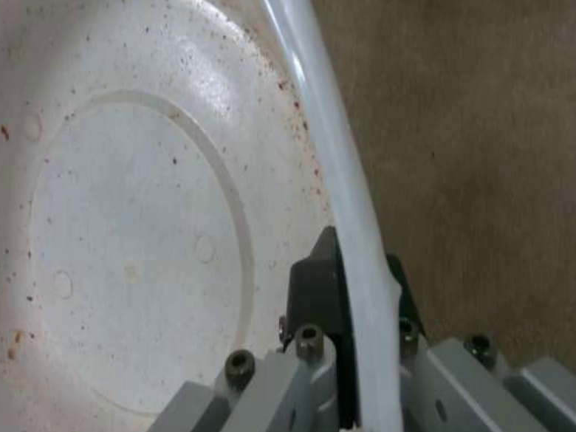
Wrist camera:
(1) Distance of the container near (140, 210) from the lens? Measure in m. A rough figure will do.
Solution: 0.18 m
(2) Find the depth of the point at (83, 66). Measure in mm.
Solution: 180 mm
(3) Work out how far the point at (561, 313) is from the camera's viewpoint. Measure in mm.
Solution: 607 mm
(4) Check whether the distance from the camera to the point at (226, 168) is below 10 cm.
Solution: no
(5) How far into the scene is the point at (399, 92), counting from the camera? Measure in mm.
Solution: 653 mm
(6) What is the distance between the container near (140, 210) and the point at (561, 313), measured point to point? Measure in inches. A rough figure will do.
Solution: 28 in
